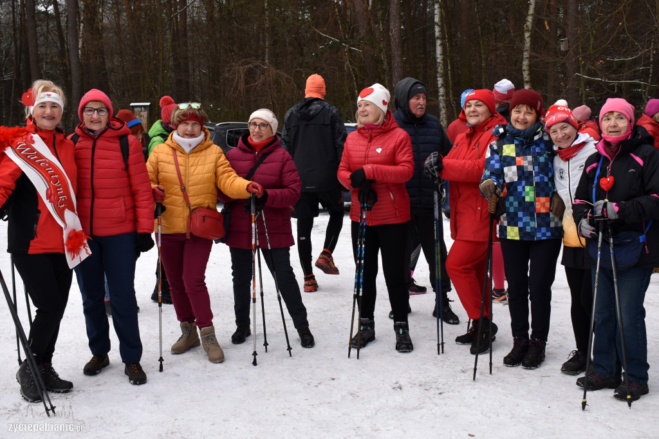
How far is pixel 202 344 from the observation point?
14.9 feet

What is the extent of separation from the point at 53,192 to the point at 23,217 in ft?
0.80

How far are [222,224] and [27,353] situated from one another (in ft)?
5.18

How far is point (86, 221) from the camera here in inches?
154

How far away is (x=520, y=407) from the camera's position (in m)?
3.50

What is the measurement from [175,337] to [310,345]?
1.18 metres

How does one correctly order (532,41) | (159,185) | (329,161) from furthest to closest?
(532,41), (329,161), (159,185)

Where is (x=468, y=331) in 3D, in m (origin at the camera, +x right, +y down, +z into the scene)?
(1.14, 0.91, 4.73)

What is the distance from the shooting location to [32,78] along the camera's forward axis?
22.6m

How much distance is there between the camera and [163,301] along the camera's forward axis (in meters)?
5.85

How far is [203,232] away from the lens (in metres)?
4.25

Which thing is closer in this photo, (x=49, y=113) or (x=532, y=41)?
(x=49, y=113)

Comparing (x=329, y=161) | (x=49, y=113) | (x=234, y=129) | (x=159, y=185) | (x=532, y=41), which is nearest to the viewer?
(x=49, y=113)

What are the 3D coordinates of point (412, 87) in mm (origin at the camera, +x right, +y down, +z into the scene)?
(717, -1132, 4996)

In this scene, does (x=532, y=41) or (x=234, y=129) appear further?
(x=532, y=41)

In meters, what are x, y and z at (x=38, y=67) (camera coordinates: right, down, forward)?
(-10.75, -5.61, 21.48)

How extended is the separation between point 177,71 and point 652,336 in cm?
2384

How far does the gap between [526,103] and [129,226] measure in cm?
289

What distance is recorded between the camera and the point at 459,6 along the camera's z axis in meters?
23.8

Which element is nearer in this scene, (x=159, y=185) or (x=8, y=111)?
(x=159, y=185)

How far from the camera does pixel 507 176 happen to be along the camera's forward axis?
411 centimetres

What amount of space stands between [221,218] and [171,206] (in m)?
0.38

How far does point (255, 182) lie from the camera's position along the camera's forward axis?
451 cm
